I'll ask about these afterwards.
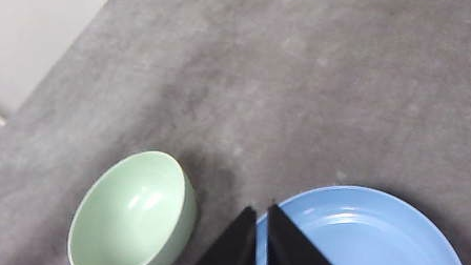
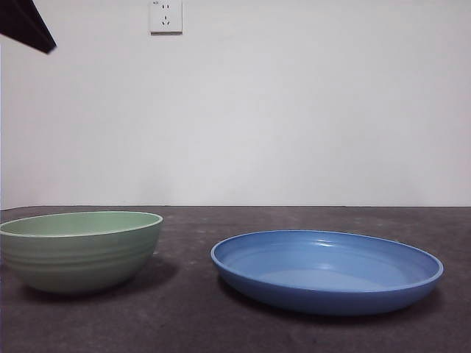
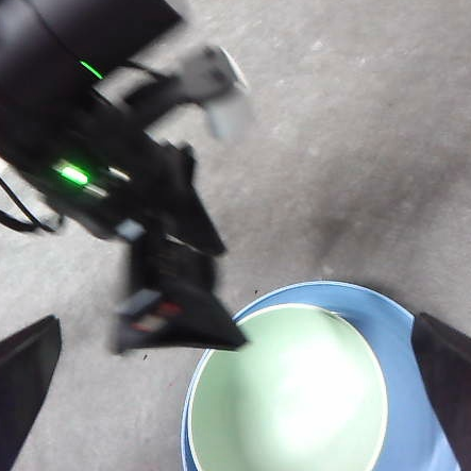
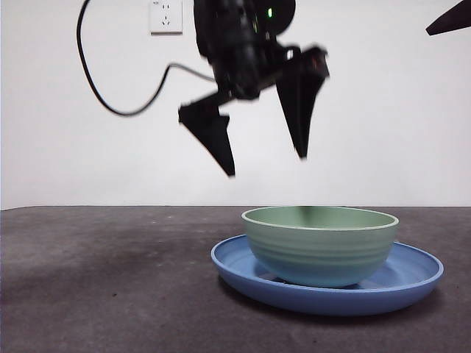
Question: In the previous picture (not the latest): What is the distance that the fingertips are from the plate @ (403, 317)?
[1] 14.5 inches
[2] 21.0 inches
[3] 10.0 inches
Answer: [3]

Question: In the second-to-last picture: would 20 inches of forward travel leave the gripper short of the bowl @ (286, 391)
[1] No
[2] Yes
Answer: [1]

